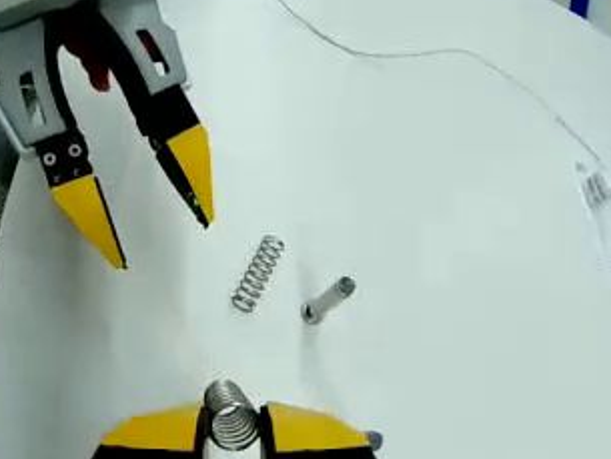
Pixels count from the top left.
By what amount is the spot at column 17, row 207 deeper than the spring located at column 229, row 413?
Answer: 12.9 cm
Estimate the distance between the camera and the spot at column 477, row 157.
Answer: 39.2 cm
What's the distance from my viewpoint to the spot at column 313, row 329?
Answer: 27.2 cm
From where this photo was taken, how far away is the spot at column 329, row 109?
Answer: 36.1 cm
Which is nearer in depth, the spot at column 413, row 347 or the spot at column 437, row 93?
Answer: the spot at column 413, row 347
